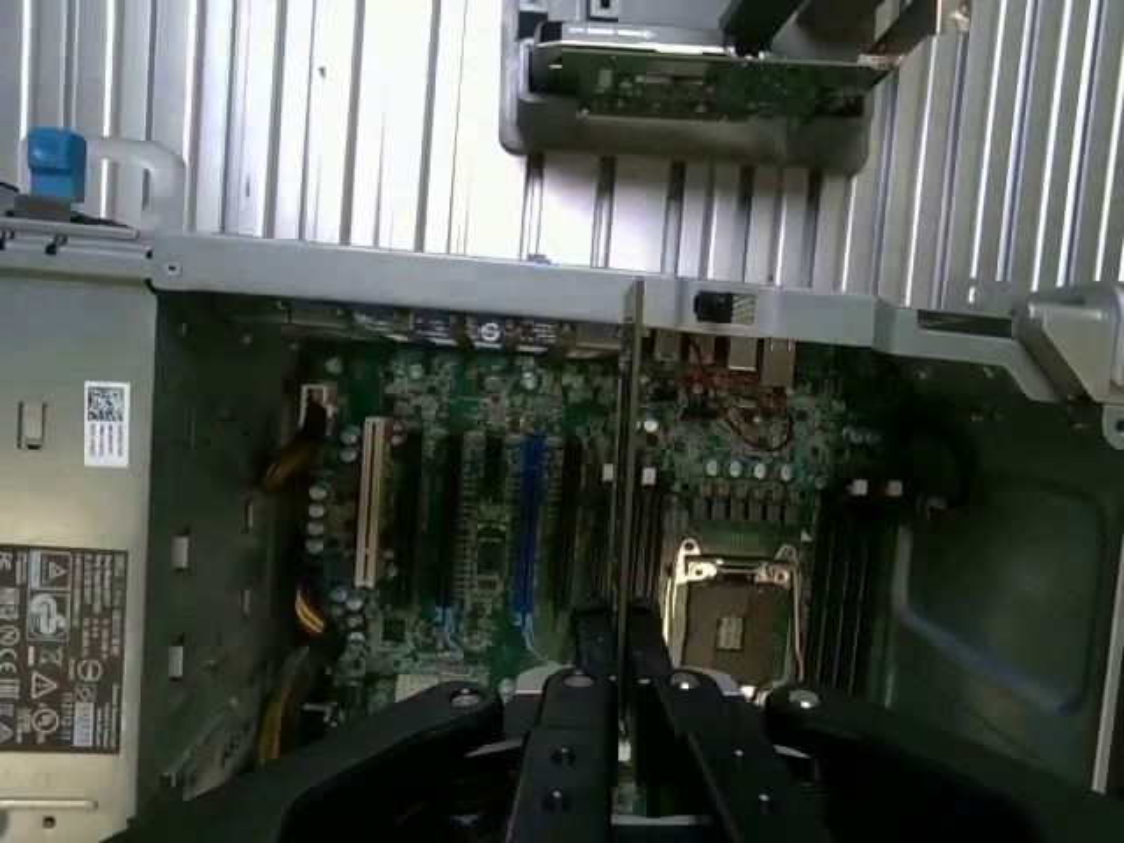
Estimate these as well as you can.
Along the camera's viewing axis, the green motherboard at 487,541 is 36.7 centimeters out.
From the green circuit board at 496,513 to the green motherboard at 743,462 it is 13.6 centimeters.
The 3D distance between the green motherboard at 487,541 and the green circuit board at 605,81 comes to 23.4 centimeters.
